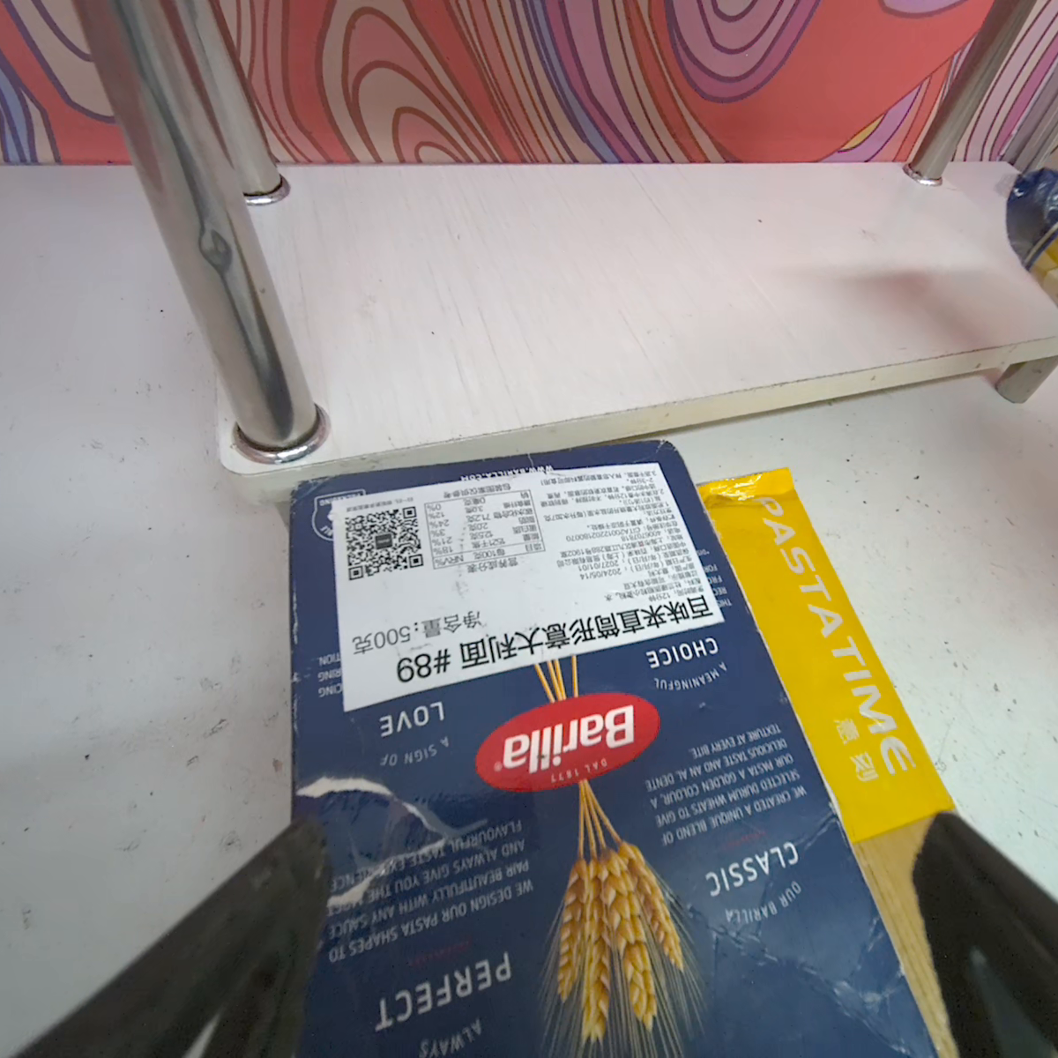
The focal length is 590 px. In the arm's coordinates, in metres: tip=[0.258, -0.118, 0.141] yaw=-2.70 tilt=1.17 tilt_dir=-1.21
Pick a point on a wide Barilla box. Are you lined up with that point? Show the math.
Wide Barilla box: at (599, 887)
Where the gripper would land if it went straight down: (570, 914)
Error right in the image ≈ 0.006 m
Error up in the image ≈ 0.006 m
Image right, in the arm's axes = (cos(yaw), sin(yaw)) = (cos(-2.70), sin(-2.70)) = (-0.904, -0.427)
Image up, in the arm's axes = (-sin(yaw), cos(yaw)) = (0.427, -0.904)
Move = error right · image right + error up · image up = 0.006 · (-0.904, -0.427) + 0.006 · (0.427, -0.904) = (-0.003, -0.008) m
Target = tip + move = (0.258, -0.118) + (-0.003, -0.008) = (0.255, -0.126) m
Length of the move = √((-0.003)² + (-0.008)²) = 0.009 m
Lined up (within 0.02 m)? 0.009 < 0.02, so yes
